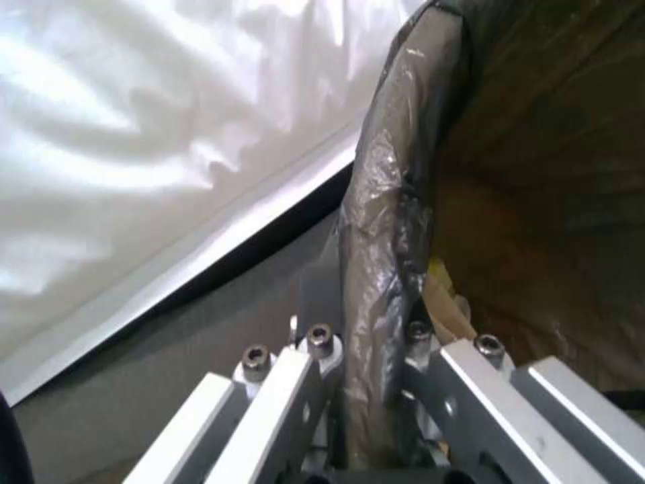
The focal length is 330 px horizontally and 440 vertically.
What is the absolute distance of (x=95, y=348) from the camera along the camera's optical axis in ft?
1.04

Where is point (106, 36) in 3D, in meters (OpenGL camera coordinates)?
(-0.161, 0.119, -0.246)

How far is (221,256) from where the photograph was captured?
333mm

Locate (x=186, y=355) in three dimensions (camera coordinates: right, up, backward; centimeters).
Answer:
(-15.5, -9.6, -38.0)

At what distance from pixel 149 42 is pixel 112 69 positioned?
32 mm

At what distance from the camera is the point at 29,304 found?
277 millimetres

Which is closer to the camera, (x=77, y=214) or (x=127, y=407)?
(x=77, y=214)

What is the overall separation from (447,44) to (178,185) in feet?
0.83

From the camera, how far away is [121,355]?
338 millimetres

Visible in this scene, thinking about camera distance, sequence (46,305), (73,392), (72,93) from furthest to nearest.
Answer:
(73,392) > (46,305) > (72,93)

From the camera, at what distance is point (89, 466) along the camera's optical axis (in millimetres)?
364

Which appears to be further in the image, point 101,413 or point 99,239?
point 101,413

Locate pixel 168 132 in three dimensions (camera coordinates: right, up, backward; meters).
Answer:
(-0.132, 0.074, -0.284)

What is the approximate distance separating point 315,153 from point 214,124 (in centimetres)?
10.5

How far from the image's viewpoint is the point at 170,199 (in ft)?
0.99

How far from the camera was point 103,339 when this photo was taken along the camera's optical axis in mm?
315

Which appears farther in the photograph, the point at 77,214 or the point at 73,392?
the point at 73,392

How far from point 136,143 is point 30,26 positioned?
83mm

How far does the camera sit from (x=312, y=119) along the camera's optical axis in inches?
12.80

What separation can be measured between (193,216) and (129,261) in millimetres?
66

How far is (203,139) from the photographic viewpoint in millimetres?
298

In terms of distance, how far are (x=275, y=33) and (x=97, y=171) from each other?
17.5 centimetres

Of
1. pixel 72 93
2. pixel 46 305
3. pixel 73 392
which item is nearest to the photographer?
pixel 72 93
